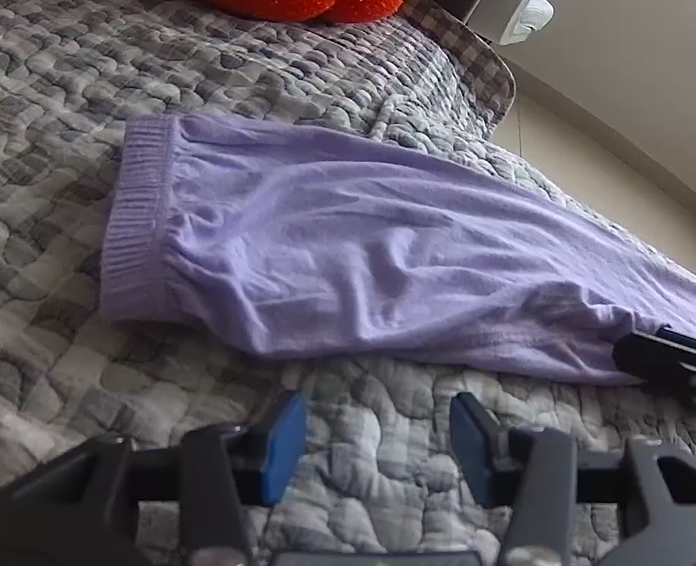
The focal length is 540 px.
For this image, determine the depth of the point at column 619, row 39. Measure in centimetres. approx. 183.0cm
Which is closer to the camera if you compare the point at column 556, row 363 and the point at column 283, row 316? the point at column 283, row 316
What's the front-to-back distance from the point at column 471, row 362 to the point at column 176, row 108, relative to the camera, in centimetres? approx. 7.5cm
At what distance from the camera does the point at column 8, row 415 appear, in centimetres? approx. 13.9cm
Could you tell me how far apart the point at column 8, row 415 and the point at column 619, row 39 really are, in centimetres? approx. 231.7cm
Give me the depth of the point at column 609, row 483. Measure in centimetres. approx. 9.4cm
